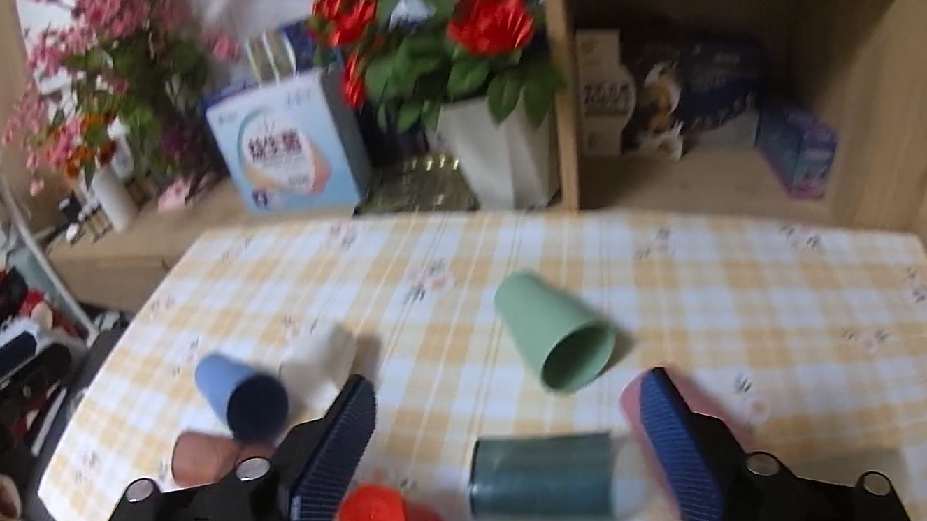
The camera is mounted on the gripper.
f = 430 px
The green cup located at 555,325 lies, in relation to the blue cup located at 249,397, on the right side of it in the image.
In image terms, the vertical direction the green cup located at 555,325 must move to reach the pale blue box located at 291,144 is up.
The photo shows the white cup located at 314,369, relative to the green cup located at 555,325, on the left.
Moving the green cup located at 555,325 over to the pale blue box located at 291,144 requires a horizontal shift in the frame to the left.
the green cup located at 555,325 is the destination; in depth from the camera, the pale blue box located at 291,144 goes closer
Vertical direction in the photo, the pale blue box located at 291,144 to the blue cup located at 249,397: down.
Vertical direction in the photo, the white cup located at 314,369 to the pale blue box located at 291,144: up.
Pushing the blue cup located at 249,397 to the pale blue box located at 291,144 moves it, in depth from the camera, farther
